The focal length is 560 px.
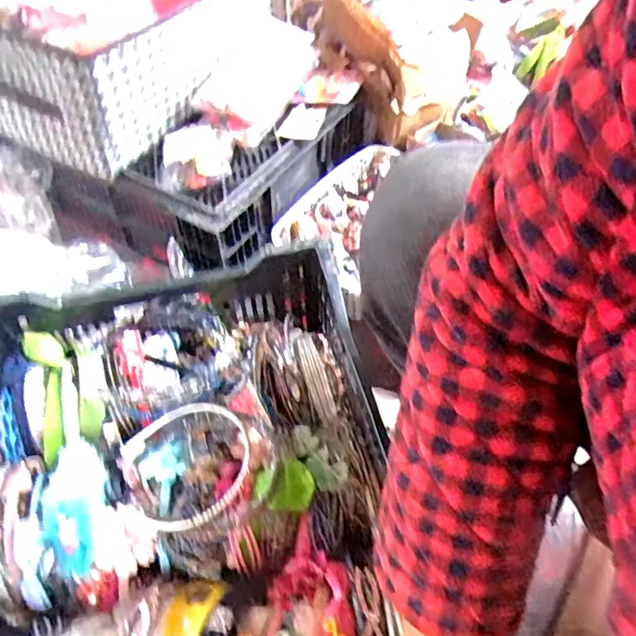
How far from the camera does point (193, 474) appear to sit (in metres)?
0.515

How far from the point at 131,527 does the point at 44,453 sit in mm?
151

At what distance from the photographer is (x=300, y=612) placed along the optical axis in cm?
48.5

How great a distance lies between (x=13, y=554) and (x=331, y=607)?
0.942ft

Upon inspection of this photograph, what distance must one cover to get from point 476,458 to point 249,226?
0.587 meters

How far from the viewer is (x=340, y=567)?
0.527 meters

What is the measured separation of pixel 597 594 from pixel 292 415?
14.85 inches

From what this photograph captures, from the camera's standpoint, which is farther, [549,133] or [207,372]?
[207,372]

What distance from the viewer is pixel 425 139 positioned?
95.7 centimetres

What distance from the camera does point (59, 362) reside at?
64.6 cm

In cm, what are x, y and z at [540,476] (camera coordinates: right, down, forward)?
(11.6, 8.3, 29.3)

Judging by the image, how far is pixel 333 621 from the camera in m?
0.473

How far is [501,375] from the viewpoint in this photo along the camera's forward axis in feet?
0.913

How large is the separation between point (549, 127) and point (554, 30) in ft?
3.794

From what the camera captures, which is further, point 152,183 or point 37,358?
point 152,183

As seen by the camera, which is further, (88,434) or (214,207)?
(214,207)

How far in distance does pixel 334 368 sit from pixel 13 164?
680mm

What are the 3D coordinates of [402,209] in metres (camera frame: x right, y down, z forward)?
(0.056, -0.073, 0.373)

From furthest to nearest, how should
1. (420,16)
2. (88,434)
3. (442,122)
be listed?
(420,16) → (442,122) → (88,434)

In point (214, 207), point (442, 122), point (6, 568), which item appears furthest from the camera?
point (442, 122)

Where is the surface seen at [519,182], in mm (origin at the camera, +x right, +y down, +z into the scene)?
(87, -58, 240)

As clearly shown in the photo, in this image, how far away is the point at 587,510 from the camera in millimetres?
382

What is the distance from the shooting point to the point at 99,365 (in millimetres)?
615
